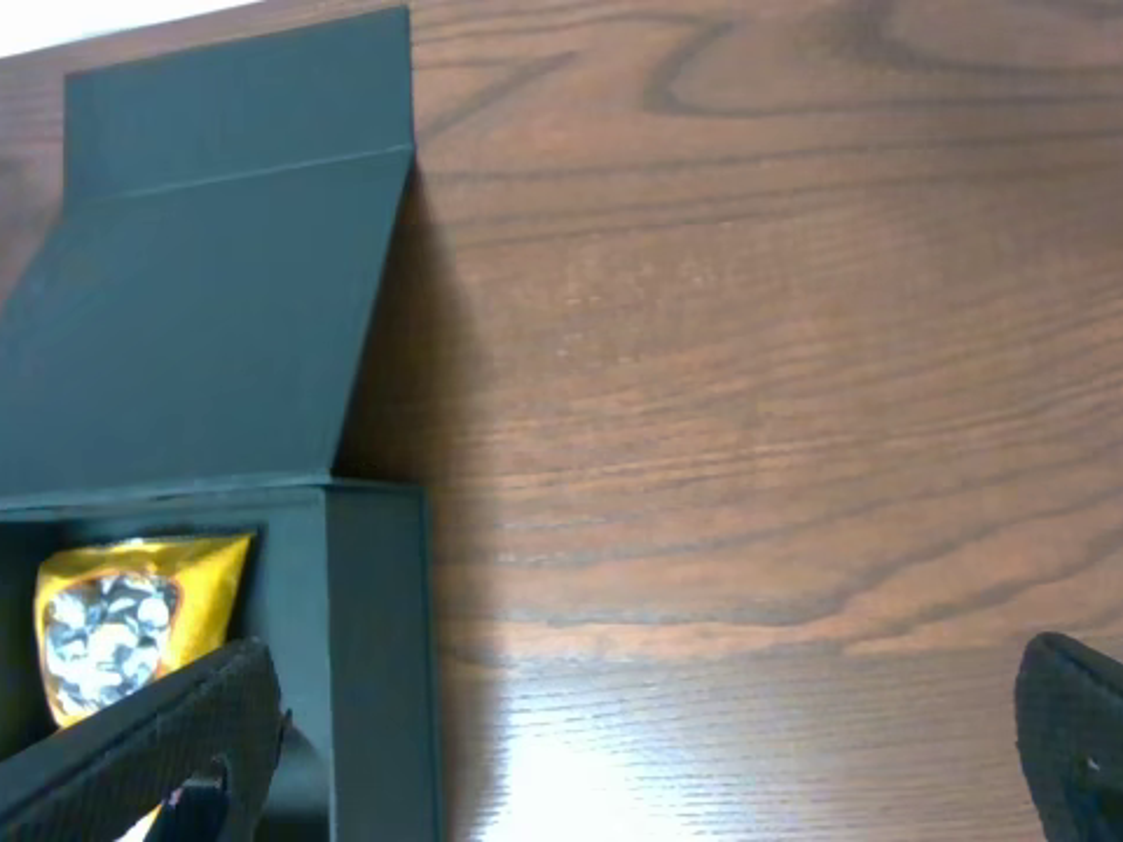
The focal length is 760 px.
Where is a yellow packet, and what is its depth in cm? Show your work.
Position in the image: (136, 595)
Endpoints: (39, 643), (230, 610)
Span in the image = √((230 - 39)² + (643 - 610)²) = 194 px
Real span ≈ 8.6 cm
Distance from the camera = focal length × real span / span in the image = 760 × 8.6 / 194 = 33.7 cm
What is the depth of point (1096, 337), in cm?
31.0
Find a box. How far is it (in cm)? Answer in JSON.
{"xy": [141, 412], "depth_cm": 30.6}
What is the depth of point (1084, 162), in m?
0.32
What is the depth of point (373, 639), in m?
0.29
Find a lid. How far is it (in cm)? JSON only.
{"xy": [162, 373], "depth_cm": 31.7}
